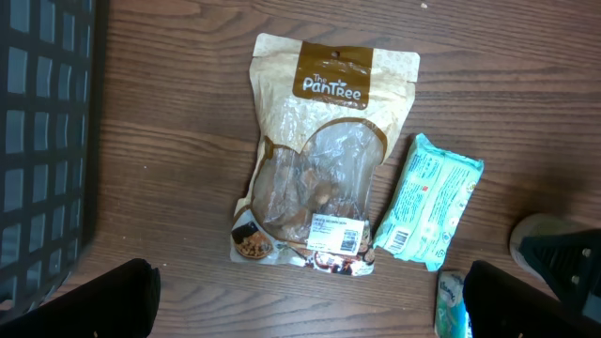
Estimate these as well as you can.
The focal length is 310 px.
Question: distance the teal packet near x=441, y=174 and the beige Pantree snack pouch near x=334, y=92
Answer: 129 millimetres

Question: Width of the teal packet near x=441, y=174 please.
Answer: 71 millimetres

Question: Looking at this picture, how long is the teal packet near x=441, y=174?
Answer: 118 millimetres

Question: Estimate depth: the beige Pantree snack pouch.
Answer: 280 millimetres

